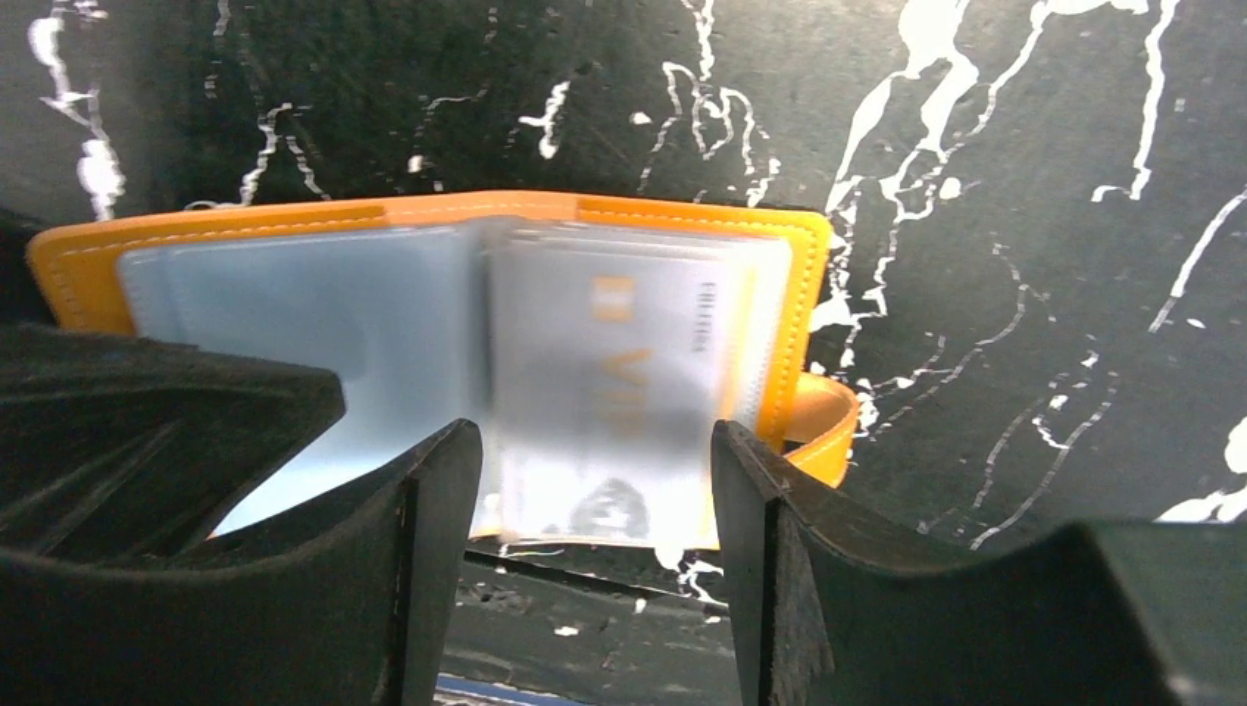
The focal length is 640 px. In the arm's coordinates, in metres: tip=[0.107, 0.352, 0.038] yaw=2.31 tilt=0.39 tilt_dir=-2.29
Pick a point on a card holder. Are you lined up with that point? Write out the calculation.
Card holder: pixel (383, 272)
Going straight down, the gripper lands at: (594, 407)
Offset right in the image ≈ -0.044 m
Offset up in the image ≈ 0.038 m
Image right, in the arm's axes = (cos(yaw), sin(yaw)) = (cos(2.31), sin(2.31)) = (-0.674, 0.739)
Image up, in the arm's axes = (-sin(yaw), cos(yaw)) = (-0.739, -0.674)
Move = offset right * image right + offset up * image up = -0.044 * (-0.674, 0.739) + 0.038 * (-0.739, -0.674) = (0.002, -0.058) m
Target = tip + move = (0.107, 0.352) + (0.002, -0.058) = (0.109, 0.294) m
Distance to move = sqrt(0.002^2 + (-0.058)^2) = 0.058 m
Lined up (within 0.02 m)? 0.058 >= 0.02, so no
